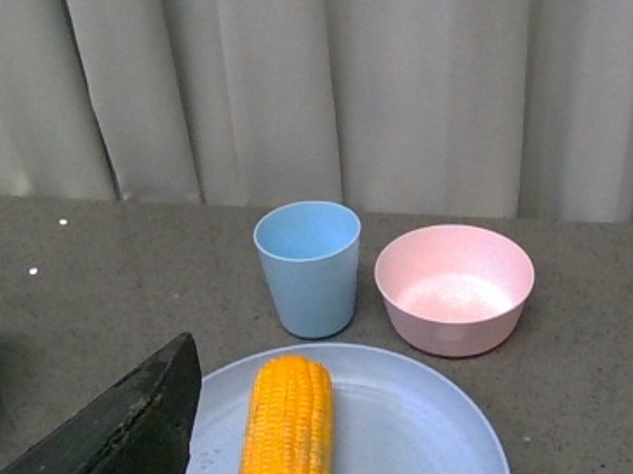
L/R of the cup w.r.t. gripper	Left
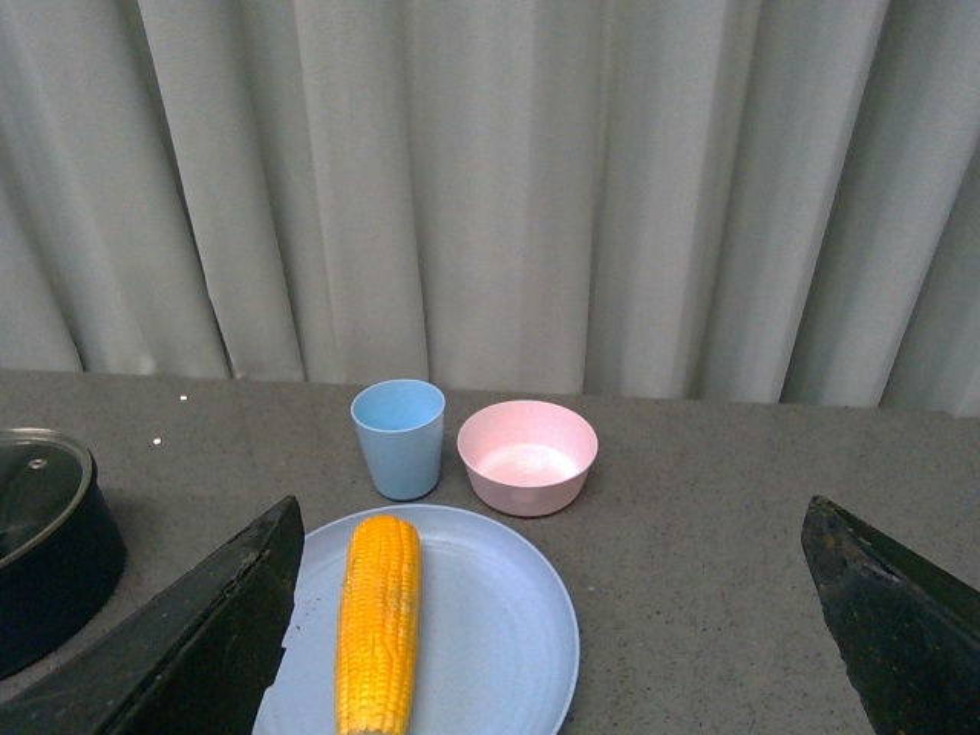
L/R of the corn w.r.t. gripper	Left
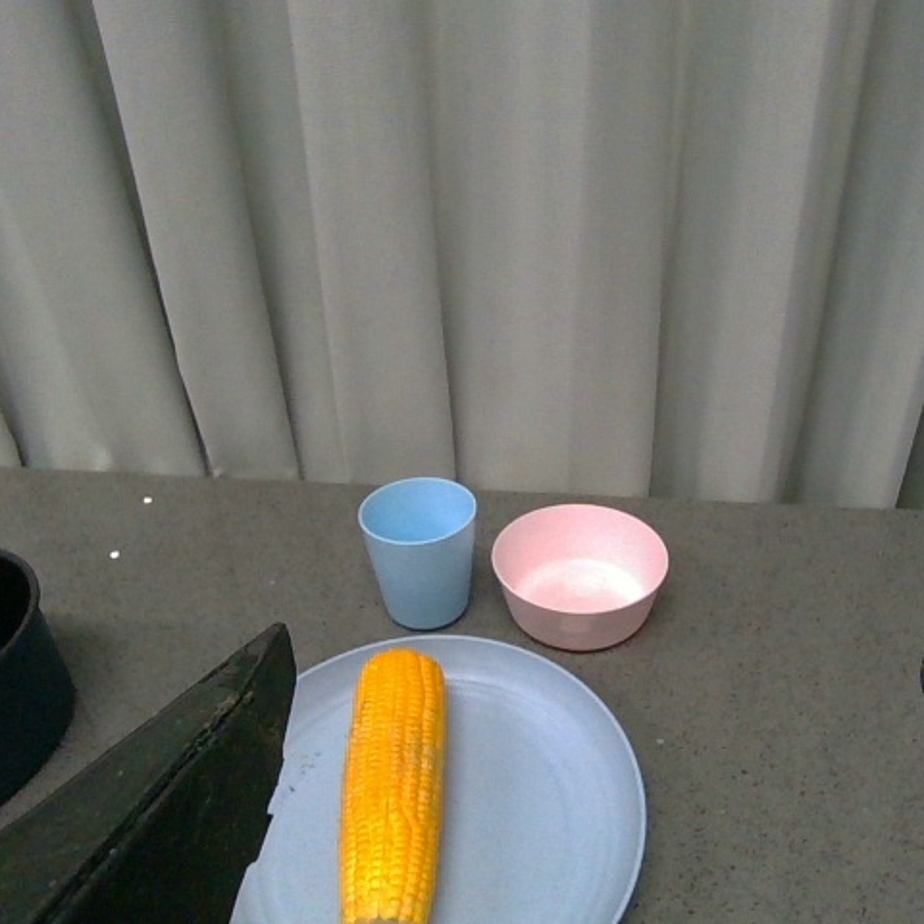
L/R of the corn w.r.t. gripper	Left
